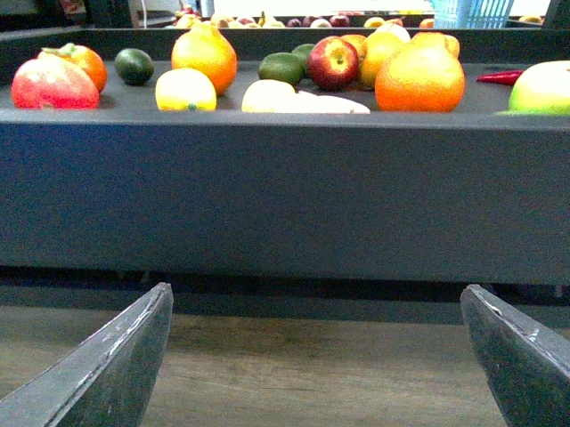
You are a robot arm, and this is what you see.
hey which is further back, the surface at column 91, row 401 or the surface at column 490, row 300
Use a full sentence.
Of the surface at column 91, row 401 and the surface at column 490, row 300, the more remote from the camera is the surface at column 490, row 300.

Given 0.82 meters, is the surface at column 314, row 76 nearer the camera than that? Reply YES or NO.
YES.

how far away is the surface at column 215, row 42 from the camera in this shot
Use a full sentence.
The surface at column 215, row 42 lies at roughly 0.517 meters from the camera.

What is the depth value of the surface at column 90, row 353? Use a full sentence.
Seen from the camera, the surface at column 90, row 353 lies at a depth of 0.070 meters.

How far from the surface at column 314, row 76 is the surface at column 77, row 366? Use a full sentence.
From the surface at column 77, row 366 to the surface at column 314, row 76 it is 0.549 meters.

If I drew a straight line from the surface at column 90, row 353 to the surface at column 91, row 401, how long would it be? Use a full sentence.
A string stretched from the surface at column 90, row 353 to the surface at column 91, row 401 would measure 0.009 meters.

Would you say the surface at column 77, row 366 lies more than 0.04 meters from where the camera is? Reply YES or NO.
YES.

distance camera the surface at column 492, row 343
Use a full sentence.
The camera is separated from the surface at column 492, row 343 by 0.086 meters.

